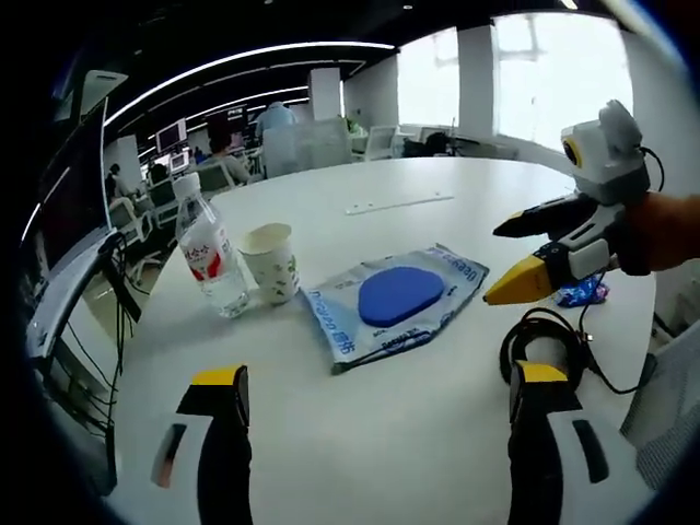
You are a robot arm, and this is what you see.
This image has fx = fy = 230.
At which pixel can you see the white table, and how far away, in metres?
(362, 448), 0.138 meters
Figure out the depth difference between the spot at pixel (237, 304) and the closer spot at pixel (364, 356)
In metres, please.
0.046 meters
camera to the paper cup distance pls
In metres, please.
0.231 meters
how far away is the spot at pixel (220, 116) from the camera in this shot
In metres, please.
2.047 meters
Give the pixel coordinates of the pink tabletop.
Pink tabletop not found
